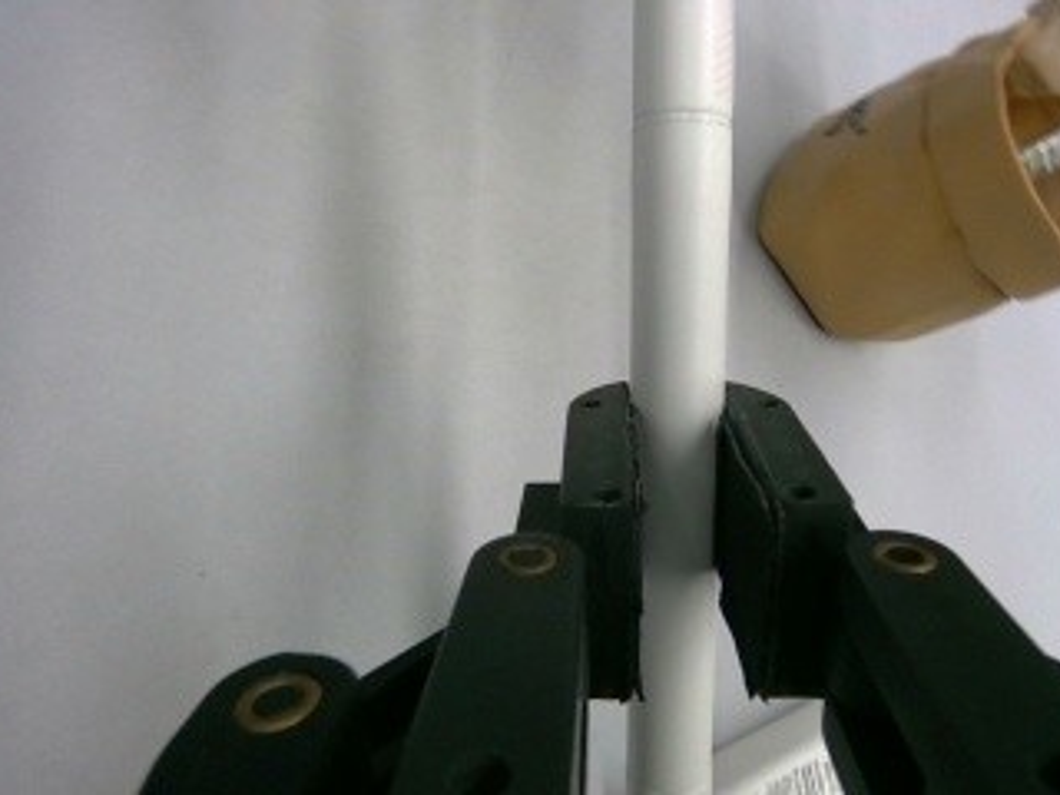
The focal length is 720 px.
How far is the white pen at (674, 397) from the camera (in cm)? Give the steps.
Real span: about 1.2 cm
Endpoints: (633, 397), (723, 397)
Span in the image = 723 - 633 = 90 px
Depth = focal length * real span / span in the image = 720 * 1.2 / 90 = 9.6 cm
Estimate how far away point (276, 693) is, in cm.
5.8
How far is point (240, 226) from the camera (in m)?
0.14
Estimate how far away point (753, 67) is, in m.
0.24
